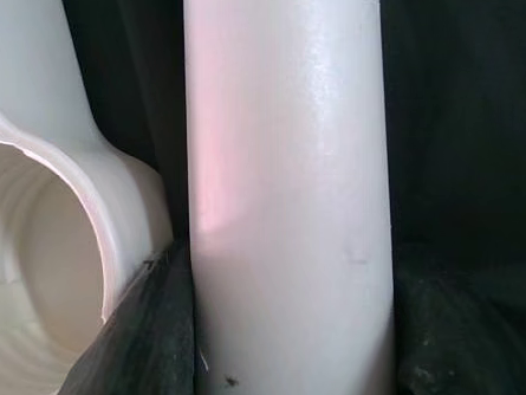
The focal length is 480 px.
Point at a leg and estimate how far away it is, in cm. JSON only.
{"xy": [290, 233], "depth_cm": 7.3}
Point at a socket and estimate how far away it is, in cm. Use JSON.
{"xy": [1, 269], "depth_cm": 11.6}
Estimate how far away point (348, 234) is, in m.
0.07
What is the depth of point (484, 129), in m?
0.09
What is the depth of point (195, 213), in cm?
8.4
